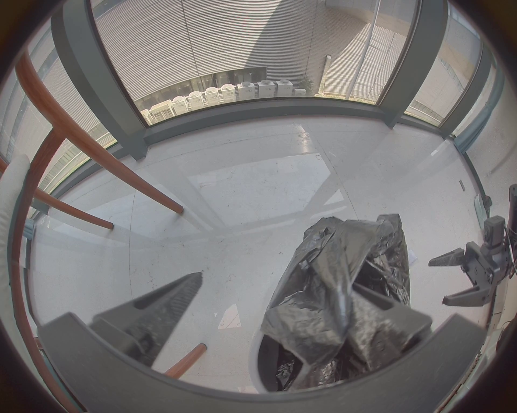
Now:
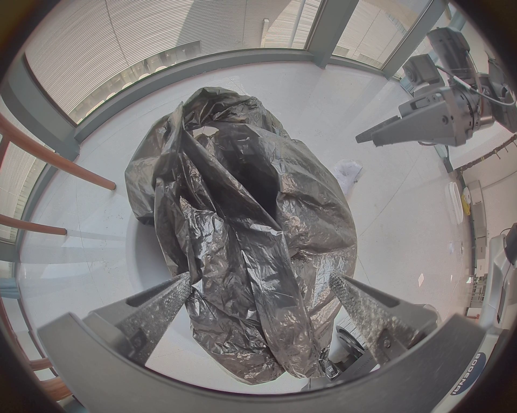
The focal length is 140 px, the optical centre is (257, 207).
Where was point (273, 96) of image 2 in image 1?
[347, 159]
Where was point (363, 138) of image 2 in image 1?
[433, 263]
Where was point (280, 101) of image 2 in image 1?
[354, 166]
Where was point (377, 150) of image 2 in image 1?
[428, 228]
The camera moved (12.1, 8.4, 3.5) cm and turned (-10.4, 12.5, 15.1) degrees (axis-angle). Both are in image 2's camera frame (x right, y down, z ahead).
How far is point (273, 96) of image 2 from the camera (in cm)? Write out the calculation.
In image 1: (347, 159)
Lens distortion: too large to triangulate
Estimated depth ≈ 46.7 cm
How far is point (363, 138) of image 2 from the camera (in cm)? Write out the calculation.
In image 1: (433, 263)
Lens distortion: too large to triangulate
Estimated depth ≈ 14.9 cm
